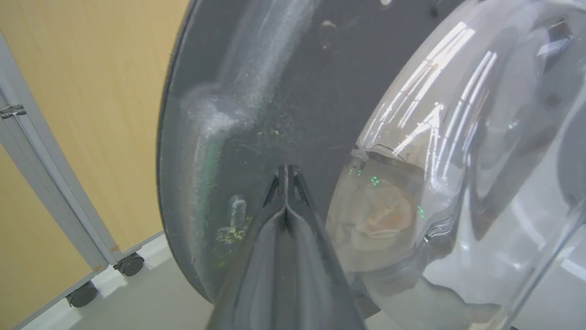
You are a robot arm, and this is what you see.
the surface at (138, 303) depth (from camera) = 61.4 cm
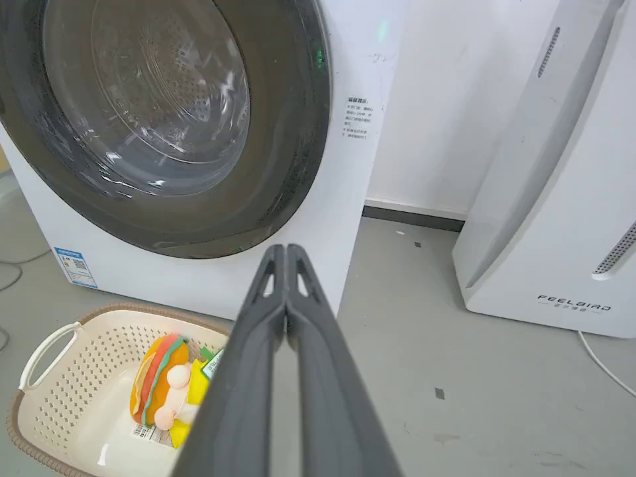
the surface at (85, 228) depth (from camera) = 56.9 cm
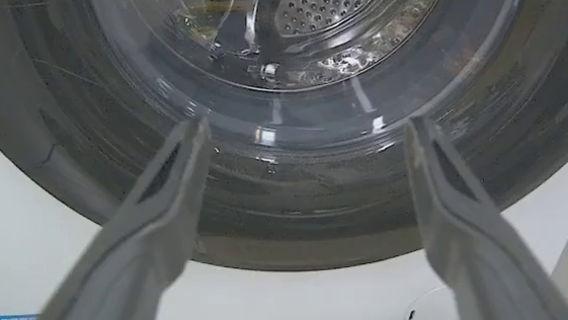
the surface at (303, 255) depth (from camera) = 43.6 cm
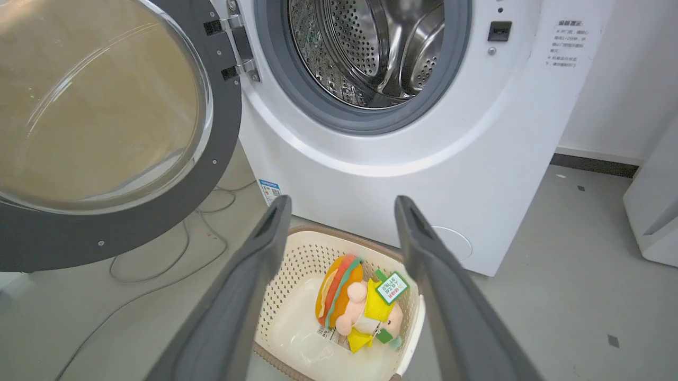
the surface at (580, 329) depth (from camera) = 47.0 cm
